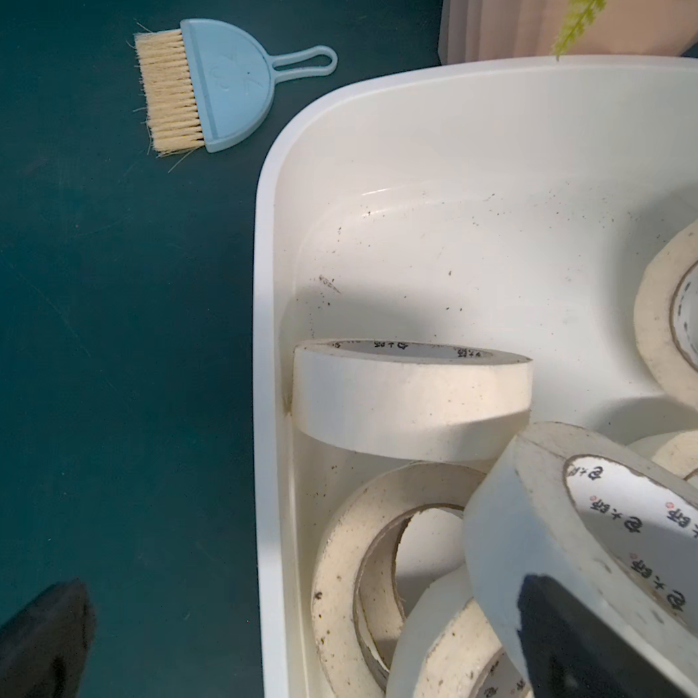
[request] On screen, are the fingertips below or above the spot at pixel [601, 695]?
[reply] above
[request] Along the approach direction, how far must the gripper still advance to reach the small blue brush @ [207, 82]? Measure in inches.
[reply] 12.7 inches
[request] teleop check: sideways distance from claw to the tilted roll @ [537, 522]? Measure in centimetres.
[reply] 6.5 centimetres to the right
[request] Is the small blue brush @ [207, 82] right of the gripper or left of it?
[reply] left
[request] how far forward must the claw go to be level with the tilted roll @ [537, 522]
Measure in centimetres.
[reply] 2.6 centimetres
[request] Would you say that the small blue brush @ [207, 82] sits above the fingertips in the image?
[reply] yes
